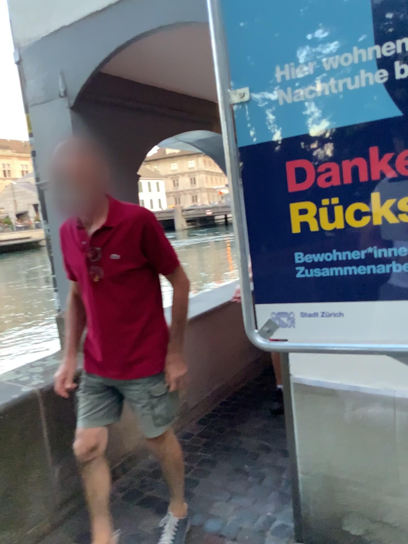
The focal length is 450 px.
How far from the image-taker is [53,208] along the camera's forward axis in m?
2.69

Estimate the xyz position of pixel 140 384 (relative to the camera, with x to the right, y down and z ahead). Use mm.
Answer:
(-243, 459, 1738)

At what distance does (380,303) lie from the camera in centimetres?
101

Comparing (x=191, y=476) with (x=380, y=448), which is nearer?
(x=380, y=448)

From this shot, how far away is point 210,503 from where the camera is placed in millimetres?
2146

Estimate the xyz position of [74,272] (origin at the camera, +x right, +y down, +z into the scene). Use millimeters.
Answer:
(-534, 25, 1862)

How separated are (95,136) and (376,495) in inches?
83.5

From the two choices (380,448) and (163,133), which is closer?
(380,448)

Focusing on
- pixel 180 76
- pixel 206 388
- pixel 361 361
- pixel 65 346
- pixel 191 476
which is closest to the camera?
pixel 361 361

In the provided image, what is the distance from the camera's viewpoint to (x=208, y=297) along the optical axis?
352cm

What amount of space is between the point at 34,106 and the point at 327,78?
200cm

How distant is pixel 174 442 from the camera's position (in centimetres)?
185

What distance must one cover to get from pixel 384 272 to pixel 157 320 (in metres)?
0.95

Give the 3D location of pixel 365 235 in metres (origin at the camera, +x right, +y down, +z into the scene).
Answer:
(0.36, -0.07, 1.00)

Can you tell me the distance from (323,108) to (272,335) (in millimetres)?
548

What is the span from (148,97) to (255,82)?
72.5 inches

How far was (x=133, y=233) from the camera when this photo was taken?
5.39 feet

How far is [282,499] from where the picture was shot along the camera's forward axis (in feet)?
7.00

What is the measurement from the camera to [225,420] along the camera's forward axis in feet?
9.82

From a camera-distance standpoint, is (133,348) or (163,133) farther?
(163,133)

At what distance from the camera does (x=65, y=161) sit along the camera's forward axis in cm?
159

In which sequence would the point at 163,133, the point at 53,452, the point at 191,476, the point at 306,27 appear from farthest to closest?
1. the point at 163,133
2. the point at 191,476
3. the point at 53,452
4. the point at 306,27

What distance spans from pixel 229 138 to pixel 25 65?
195cm
